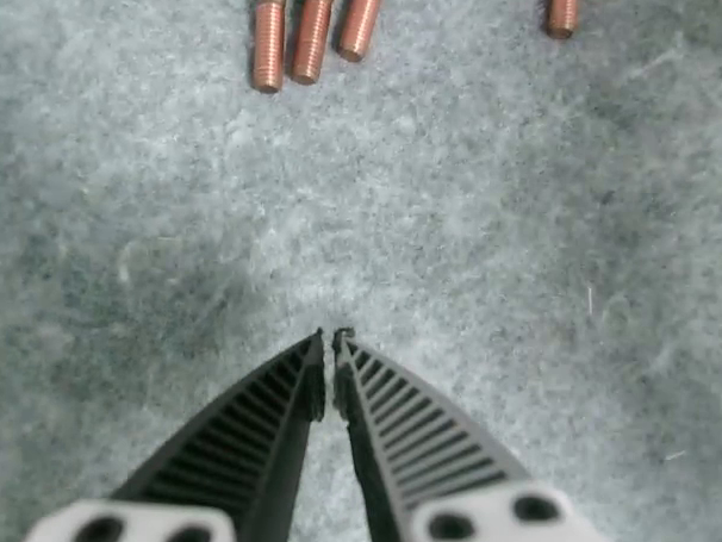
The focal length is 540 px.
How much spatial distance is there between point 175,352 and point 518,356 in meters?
0.105

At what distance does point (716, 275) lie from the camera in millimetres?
181

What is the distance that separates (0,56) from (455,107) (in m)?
0.148

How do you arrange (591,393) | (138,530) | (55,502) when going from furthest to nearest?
1. (591,393)
2. (55,502)
3. (138,530)

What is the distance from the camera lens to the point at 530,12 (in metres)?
0.193

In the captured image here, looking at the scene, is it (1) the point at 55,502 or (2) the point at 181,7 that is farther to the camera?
(2) the point at 181,7

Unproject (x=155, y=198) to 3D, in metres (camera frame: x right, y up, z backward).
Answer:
(-0.064, 0.023, -0.167)

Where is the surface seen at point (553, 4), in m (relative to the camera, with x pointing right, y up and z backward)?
(0.069, 0.095, -0.193)

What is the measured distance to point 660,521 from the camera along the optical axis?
0.543ft

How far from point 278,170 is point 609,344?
0.120 meters

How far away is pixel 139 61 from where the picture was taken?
0.172 metres

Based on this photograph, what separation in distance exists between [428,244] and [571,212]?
0.050 meters

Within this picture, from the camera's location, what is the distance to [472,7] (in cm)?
19.0

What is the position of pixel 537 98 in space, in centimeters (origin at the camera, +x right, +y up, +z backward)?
(6.1, 6.0, -18.7)

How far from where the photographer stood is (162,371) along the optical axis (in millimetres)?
158

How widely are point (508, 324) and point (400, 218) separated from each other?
1.89 inches

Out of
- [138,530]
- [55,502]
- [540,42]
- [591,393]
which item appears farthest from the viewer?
[540,42]

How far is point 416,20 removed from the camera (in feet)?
0.614

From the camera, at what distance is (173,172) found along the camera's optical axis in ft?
0.553

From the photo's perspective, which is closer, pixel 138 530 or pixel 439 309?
pixel 138 530

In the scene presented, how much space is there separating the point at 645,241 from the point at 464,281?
64mm

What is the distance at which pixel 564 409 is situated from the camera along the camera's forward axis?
0.168 metres
